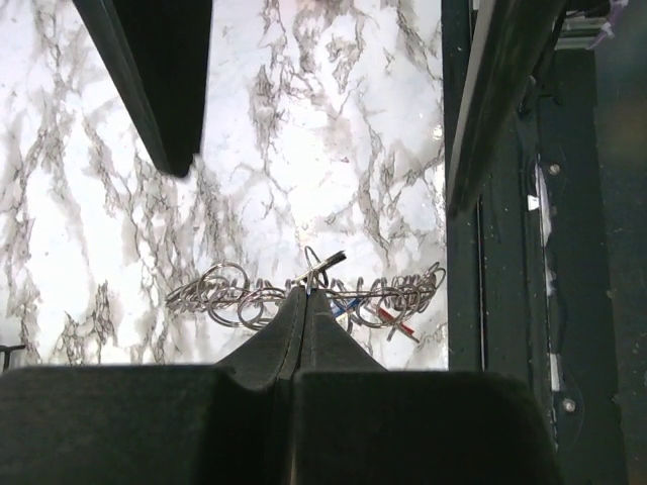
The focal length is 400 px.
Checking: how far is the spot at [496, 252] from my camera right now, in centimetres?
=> 41.4 cm
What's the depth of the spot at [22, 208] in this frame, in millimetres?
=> 464 mm
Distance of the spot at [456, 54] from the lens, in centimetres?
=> 44.8 cm
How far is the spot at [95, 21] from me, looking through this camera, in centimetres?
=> 7.4 cm
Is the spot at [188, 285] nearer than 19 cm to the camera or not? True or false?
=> False
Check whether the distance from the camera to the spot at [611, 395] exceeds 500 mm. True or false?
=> False
